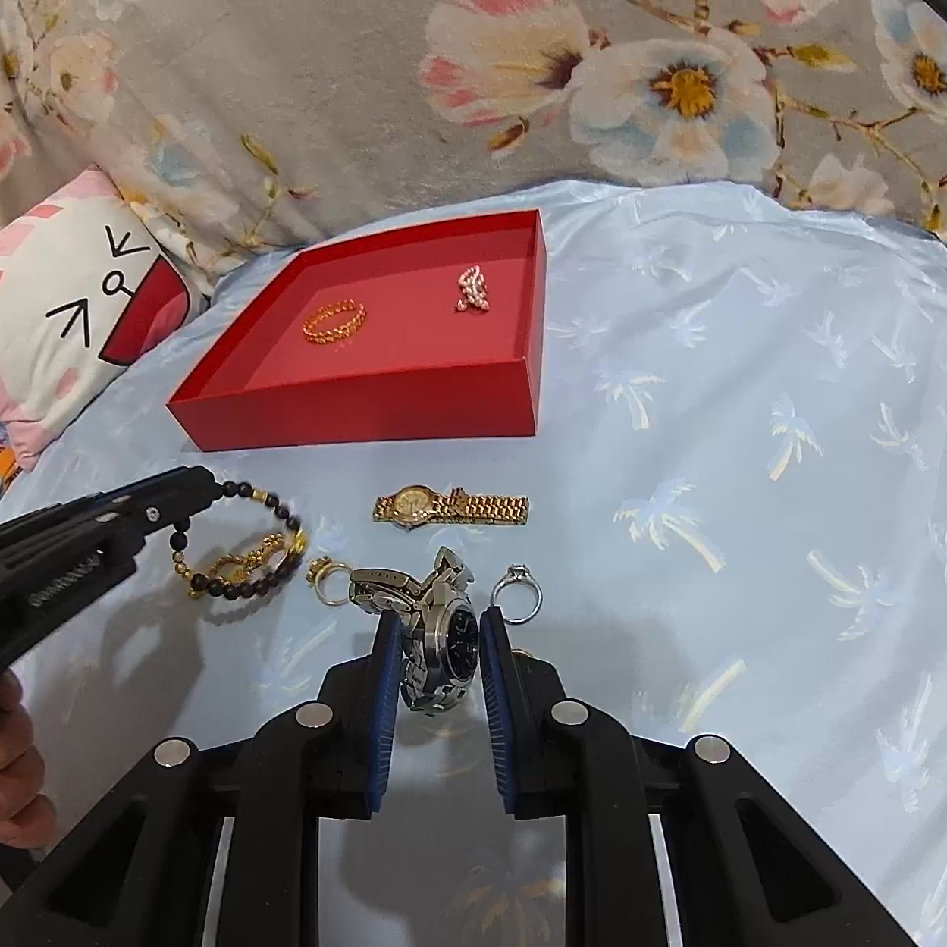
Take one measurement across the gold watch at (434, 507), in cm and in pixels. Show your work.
True size ≈ 7.5 cm
Endpoints: (374, 507), (528, 507)
Apparent size = 528 − 374 = 154 px
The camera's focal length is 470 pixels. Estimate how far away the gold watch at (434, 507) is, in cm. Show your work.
Depth = focal length × true size ÷ apparent size = 470 × 7.5 ÷ 154 = 22.9 cm
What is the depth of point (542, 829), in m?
0.126
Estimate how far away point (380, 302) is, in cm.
38.5
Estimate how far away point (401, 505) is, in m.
0.225
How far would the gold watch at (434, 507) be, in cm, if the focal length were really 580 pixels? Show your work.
Depth = focal length × true size ÷ apparent size = 580 × 7.5 ÷ 154 = 28.2 cm
